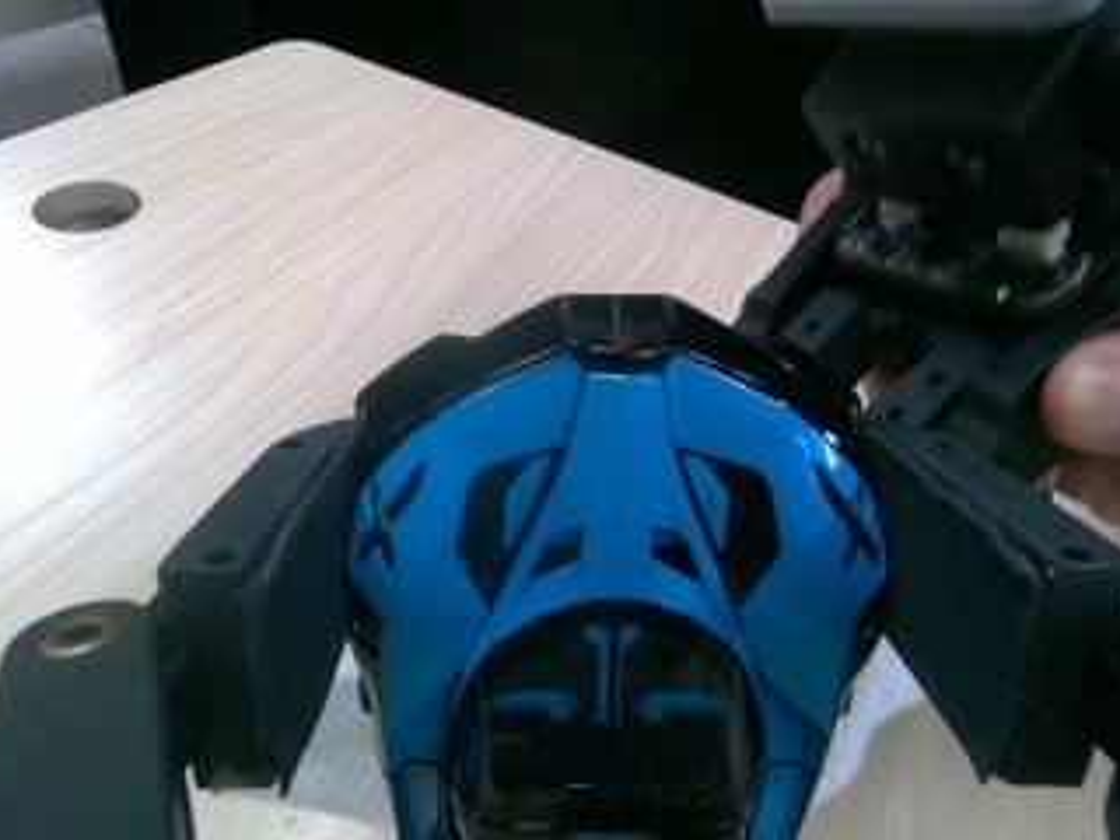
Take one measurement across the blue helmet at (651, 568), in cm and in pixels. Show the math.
Actual size ≈ 6.0 cm
Edges: (348, 568), (883, 568)
Size in the image = 883 - 348 = 535 px
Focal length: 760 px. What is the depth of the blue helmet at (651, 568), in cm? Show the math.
Depth = focal length * actual size / size in the image = 760 * 6.0 / 535 = 8.5 cm
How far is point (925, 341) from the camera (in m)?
0.15
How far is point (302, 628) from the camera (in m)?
0.07
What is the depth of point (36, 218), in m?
0.37
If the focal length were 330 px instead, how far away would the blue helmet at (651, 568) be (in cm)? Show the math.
Depth = focal length * actual size / size in the image = 330 * 6.0 / 535 = 3.7 cm
